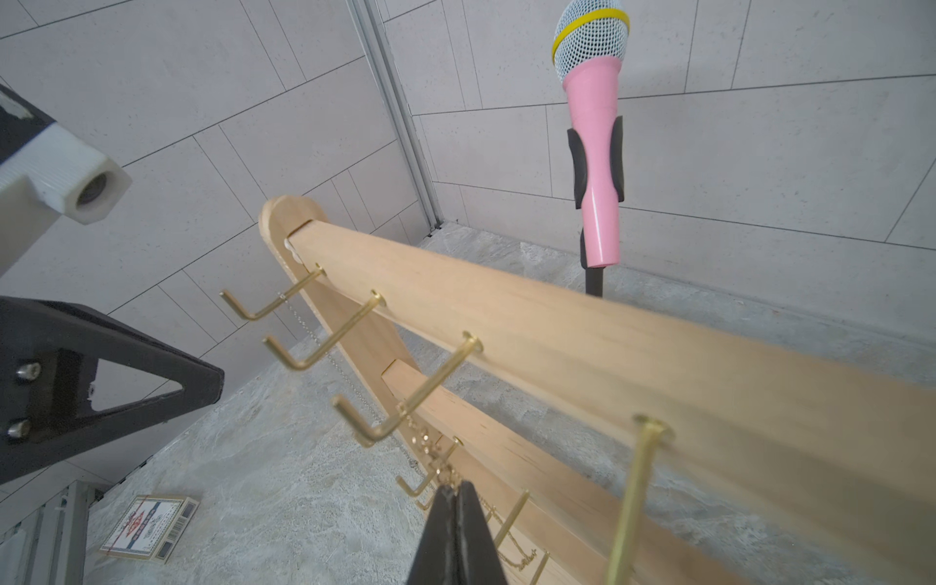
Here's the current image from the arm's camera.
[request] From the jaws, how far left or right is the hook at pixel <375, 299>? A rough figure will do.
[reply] It comes to 3 centimetres to the left.
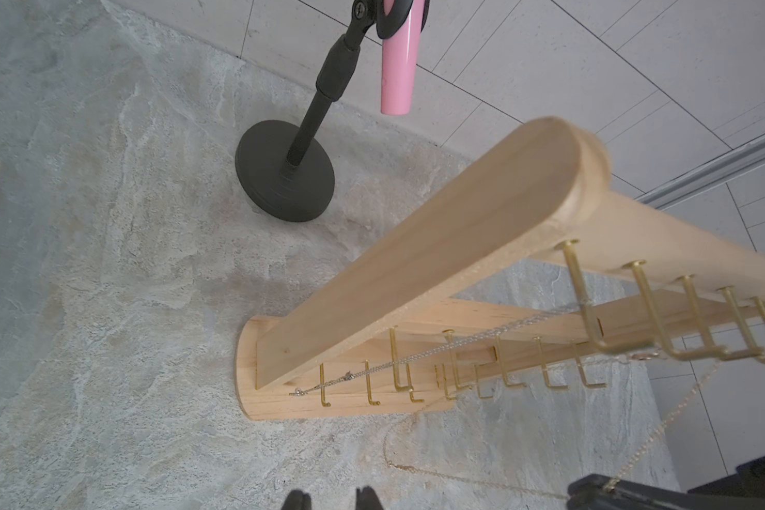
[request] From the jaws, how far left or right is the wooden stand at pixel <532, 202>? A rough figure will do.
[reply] It comes to 5 centimetres to the right.
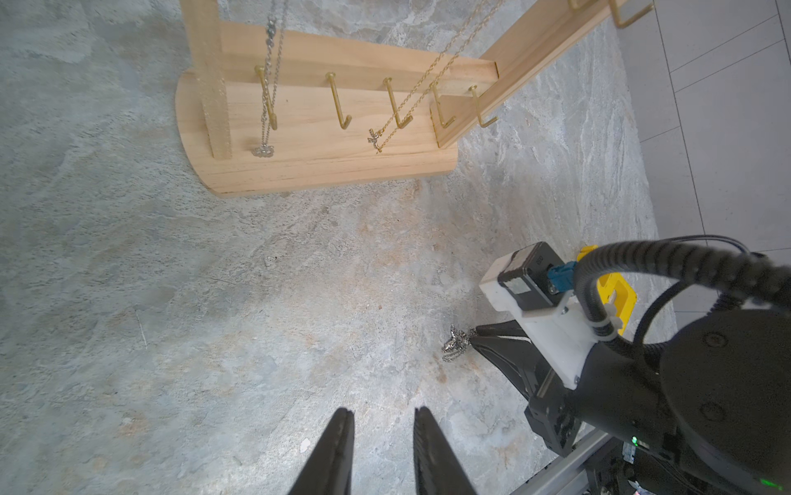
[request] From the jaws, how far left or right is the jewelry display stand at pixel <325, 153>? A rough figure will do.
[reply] It comes to 5 centimetres to the left.
